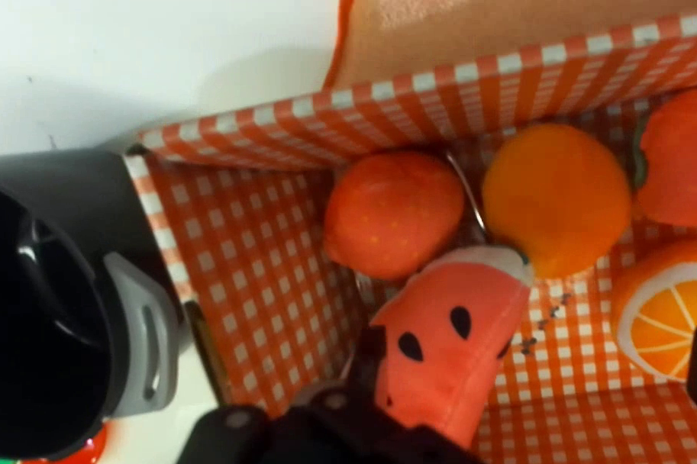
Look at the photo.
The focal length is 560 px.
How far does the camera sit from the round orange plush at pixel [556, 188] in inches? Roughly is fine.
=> 8
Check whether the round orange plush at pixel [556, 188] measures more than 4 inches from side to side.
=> no
